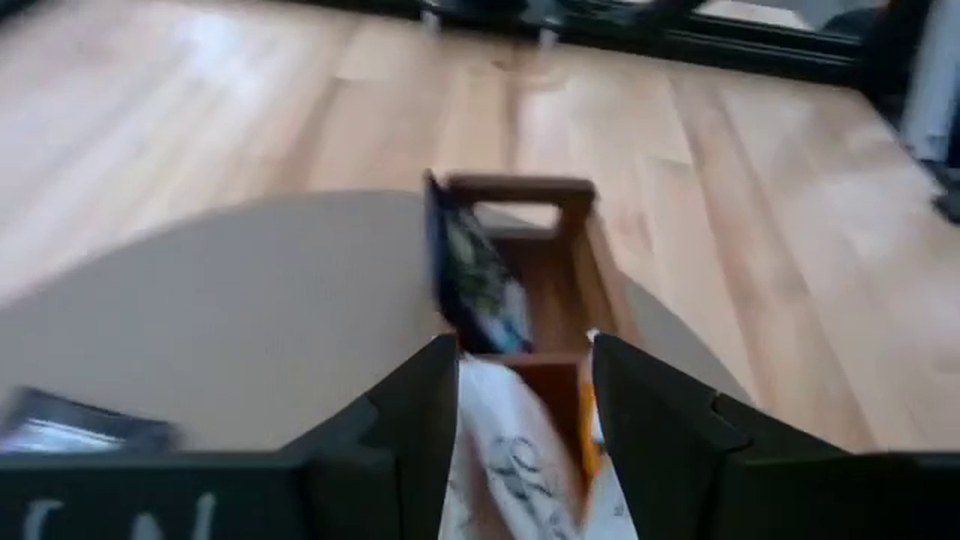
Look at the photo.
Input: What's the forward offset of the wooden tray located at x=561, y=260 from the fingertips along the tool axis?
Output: around 0.137 metres
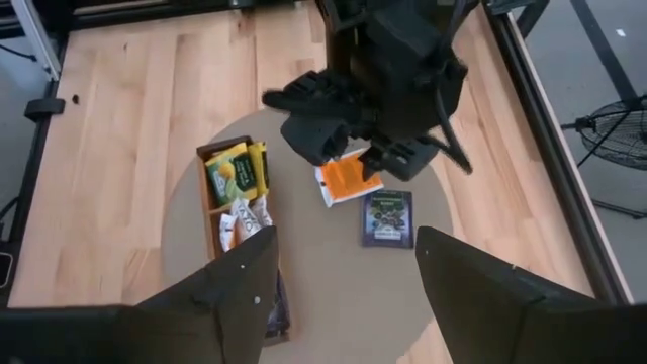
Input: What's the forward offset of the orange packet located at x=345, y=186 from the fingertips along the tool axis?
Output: around 0.314 metres
